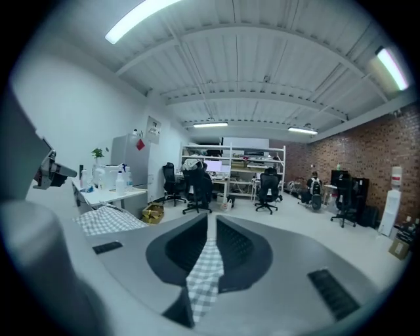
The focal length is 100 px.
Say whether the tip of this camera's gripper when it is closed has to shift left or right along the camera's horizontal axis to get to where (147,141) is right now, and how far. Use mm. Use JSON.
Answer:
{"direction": "left", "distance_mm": 1186}

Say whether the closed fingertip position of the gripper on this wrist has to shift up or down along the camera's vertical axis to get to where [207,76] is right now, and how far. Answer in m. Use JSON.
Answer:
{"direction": "up", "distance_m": 1.901}

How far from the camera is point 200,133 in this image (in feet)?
13.818

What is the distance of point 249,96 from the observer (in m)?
1.907

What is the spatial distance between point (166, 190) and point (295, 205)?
397.4 centimetres

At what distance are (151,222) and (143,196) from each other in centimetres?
50.1

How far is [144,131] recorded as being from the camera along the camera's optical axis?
6.054ft

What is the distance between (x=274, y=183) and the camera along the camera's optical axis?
2.142 m

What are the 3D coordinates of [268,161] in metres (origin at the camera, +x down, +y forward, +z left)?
(-0.195, 3.169, -1.984)

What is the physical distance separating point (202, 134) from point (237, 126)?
1597 millimetres

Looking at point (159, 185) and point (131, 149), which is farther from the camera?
point (159, 185)

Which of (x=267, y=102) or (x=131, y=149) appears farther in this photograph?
(x=267, y=102)

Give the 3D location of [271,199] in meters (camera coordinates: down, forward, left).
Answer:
(0.783, 2.150, -1.440)

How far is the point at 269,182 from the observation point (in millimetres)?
2181

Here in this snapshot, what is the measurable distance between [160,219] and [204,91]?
116.97 inches

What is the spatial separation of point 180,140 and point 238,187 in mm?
2861

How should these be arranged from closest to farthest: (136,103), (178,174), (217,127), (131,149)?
(131,149) → (136,103) → (178,174) → (217,127)

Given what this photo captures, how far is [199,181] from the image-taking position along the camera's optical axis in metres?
1.935

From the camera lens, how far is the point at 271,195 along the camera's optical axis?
2.148 metres

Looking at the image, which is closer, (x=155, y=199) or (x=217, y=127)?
(x=155, y=199)

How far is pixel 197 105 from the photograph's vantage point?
8.758ft

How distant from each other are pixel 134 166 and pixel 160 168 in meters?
1.103

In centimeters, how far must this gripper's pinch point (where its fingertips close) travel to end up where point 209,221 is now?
200.5

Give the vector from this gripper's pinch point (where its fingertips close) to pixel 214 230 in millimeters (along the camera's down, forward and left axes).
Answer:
(1033, 1390, -55)

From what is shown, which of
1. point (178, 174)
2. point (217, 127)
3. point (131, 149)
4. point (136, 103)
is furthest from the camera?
point (217, 127)

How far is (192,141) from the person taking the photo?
195.07 inches

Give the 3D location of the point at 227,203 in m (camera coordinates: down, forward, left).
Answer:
(0.886, 2.291, -0.388)
